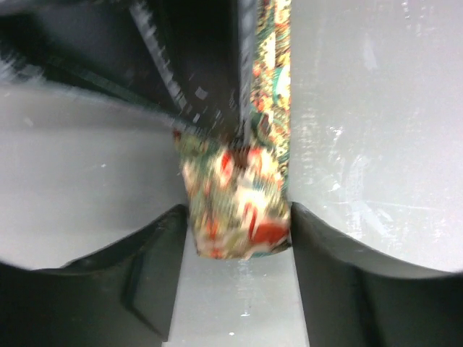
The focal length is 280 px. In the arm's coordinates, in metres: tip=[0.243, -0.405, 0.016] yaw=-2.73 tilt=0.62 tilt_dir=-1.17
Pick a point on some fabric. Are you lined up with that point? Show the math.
Fabric: at (235, 187)
Where the gripper would land if lowered straight down: (237, 210)
Gap right in the image ≈ 0.000 m
Gap up in the image ≈ 0.022 m
Image right, in the arm's axes = (cos(yaw), sin(yaw)) = (cos(-2.73), sin(-2.73)) = (-0.916, -0.400)
Image up, in the arm's axes = (-sin(yaw), cos(yaw)) = (0.400, -0.916)
Move = gap right × image right + gap up × image up = 0.000 × (-0.916, -0.400) + 0.022 × (0.400, -0.916) = (0.009, -0.020) m
New position = tip + move = (0.243, -0.405) + (0.009, -0.020) = (0.252, -0.425) m
Distance to move = √(0.009² + (-0.020)²) = 0.022 m
Lined up (within 0.02 m)? 0.022 ≥ 0.02, so no
